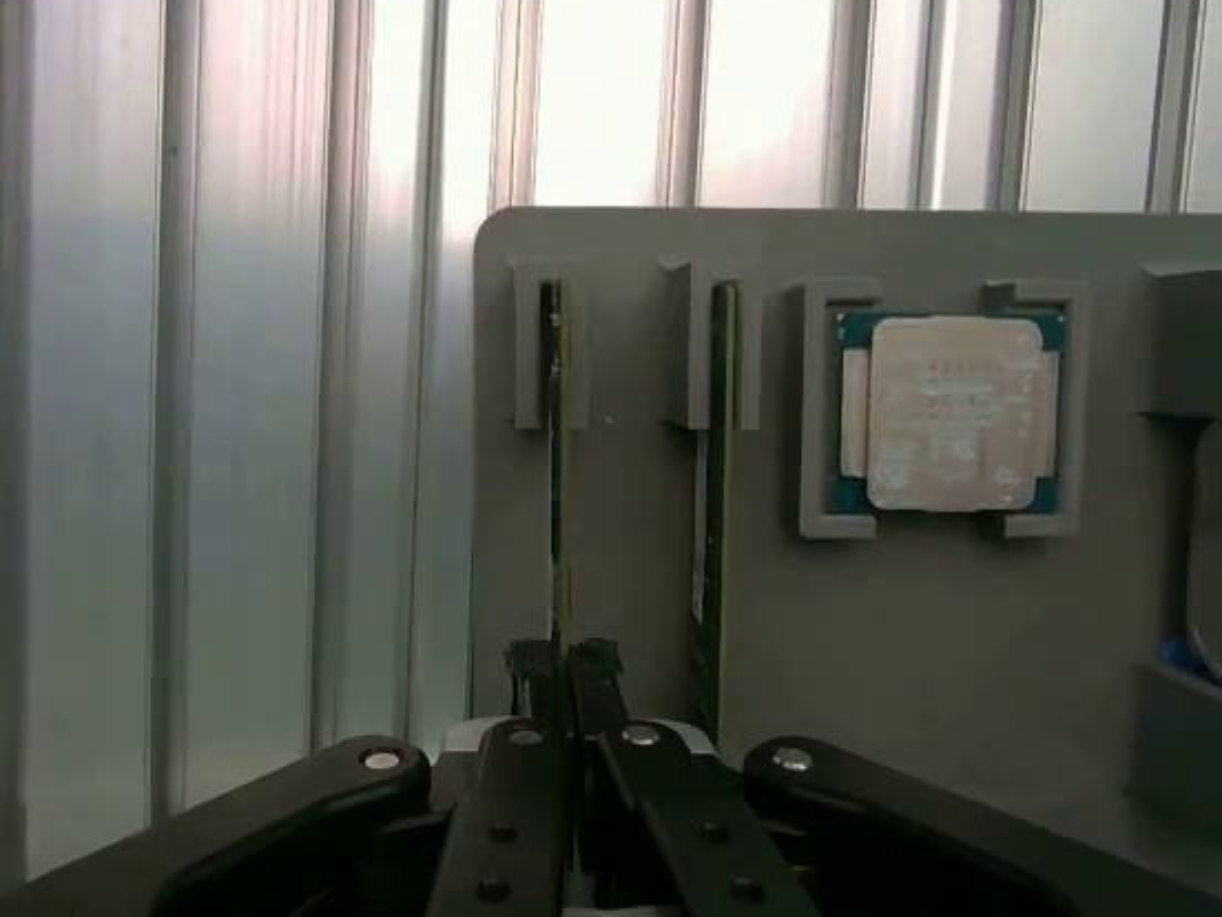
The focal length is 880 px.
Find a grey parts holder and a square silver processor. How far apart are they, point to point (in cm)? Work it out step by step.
Grey parts holder: pixel (964, 654), depth ≈ 20.8 cm
Square silver processor: pixel (953, 437), depth ≈ 19.3 cm
Offset across the image ≈ 5.4 cm
Depth offset = 20.8 − 19.3 = 1.5 cm
Distance = √(offset across the image² + depth offset²) = √(5.4² + 1.5²) = 5.6 cm
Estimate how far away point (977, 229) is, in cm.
20.4
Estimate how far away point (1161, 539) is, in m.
0.207
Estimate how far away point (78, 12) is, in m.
0.206
